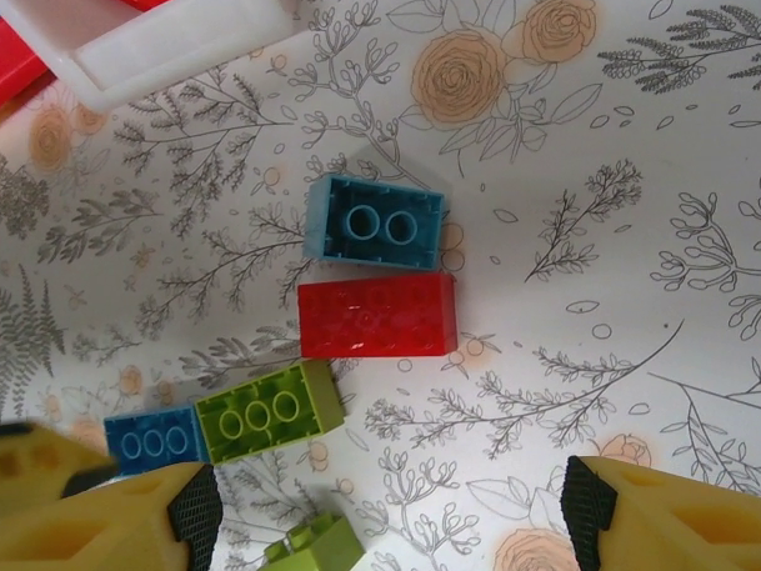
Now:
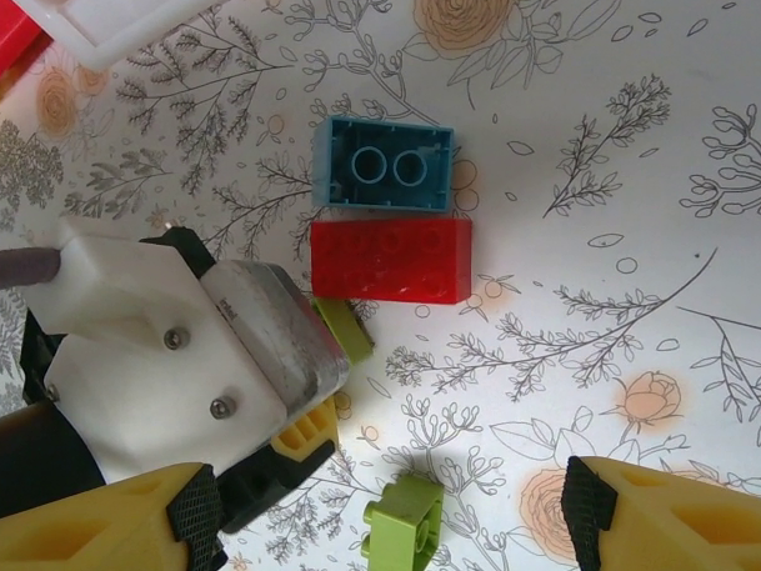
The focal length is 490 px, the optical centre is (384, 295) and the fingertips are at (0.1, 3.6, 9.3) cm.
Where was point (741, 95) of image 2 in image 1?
[704, 184]
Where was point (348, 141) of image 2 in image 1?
[342, 199]
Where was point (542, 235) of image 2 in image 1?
[524, 298]
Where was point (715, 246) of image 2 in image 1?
[682, 318]
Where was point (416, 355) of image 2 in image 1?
[397, 408]
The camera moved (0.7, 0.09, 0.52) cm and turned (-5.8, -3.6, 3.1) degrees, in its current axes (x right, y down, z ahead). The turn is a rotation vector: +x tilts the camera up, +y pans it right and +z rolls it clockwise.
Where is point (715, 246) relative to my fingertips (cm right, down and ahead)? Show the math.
In image 1: (682, 318)
Lens distortion: small
Without the rotation = (682, 318) rotated by (5.8, 3.6, -3.1) degrees = (726, 251)
Disparity in x = 726 − 715 = 11 px
Pixels from centre = 726 − 384 = 342 px
Depth = (focal length × move right − pixels from centre × move ahead) ÷ disparity = (490 × 0.7 − 342 × 0.52) ÷ 11 = (343 − 177.84) ÷ 11 = 165.16 ÷ 11 = 15.0 cm
Right of the camera ≈ 10.3 cm
Down from the camera ≈ -1.5 cm
Offset = (right, down, depth) − fingertips = (10.3, -1.5, 15.0) − (0.1, 3.6, 9.3) = (10.2, -5.1, 5.7) cm
Between the fingers? no
